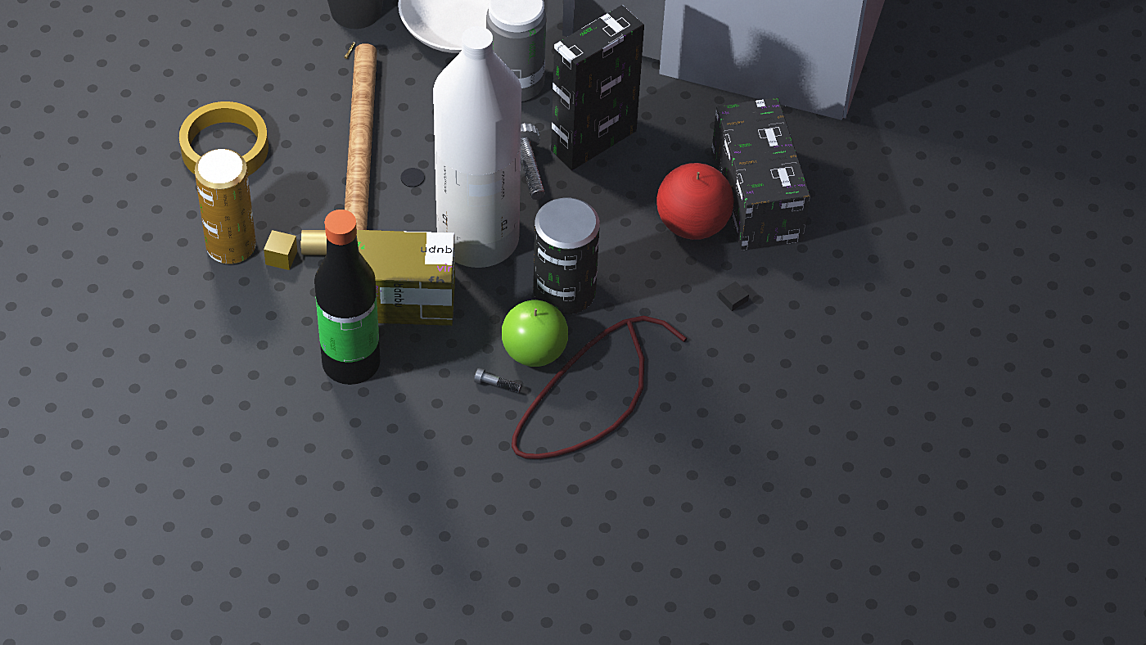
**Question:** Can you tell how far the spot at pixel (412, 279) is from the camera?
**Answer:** That's 2.55 m.

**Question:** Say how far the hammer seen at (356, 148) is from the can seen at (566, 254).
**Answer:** Best guess: 0.31 m.

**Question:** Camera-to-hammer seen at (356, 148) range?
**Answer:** Maybe 2.71 m.

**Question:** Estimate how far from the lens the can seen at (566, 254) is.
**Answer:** Looks like 2.53 m.

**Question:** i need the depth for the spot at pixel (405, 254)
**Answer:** Roughly 2.57 m.

